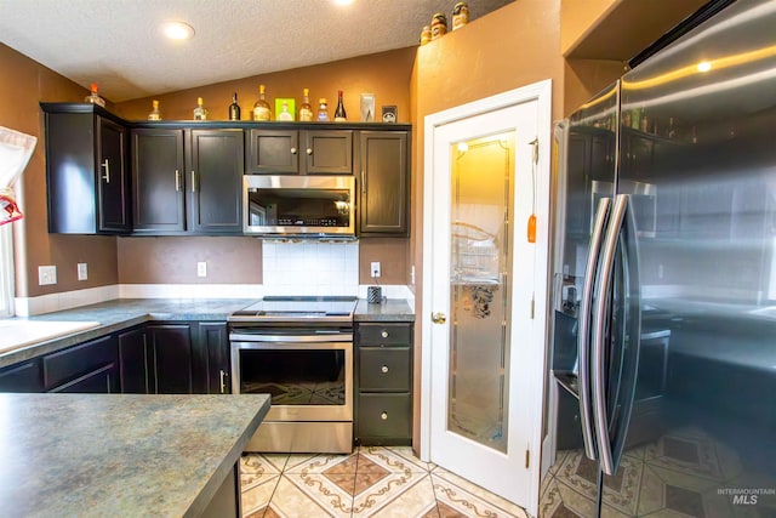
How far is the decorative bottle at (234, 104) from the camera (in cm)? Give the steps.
Endpoints: (234, 91), (236, 121)
Actual size ~ 22.4 cm
Size in the image = sqrt((236 - 234)**2 + (121 - 91)**2) = 30 px
Focal length ~ 330 px
Depth = focal length * actual size / size in the image = 330 * 22.4 / 30 = 246.4 cm
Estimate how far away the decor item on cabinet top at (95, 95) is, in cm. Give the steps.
Endpoints: (85, 97), (106, 104)
Actual size ~ 15.1 cm
Size in the image = sqrt((106 - 85)**2 + (104 - 97)**2) = 22 px
Depth = focal length * actual size / size in the image = 330 * 15.1 / 22 = 226.5 cm
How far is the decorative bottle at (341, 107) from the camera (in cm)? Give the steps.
Endpoints: (340, 90), (340, 121)
Actual size ~ 24.5 cm
Size in the image = 121 - 90 = 31 px
Depth = focal length * actual size / size in the image = 330 * 24.5 / 31 = 260.8 cm
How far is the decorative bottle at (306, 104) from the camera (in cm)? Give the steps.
Endpoints: (306, 88), (306, 121)
Actual size ~ 25.7 cm
Size in the image = 121 - 88 = 33 px
Depth = focal length * actual size / size in the image = 330 * 25.7 / 33 = 257.0 cm
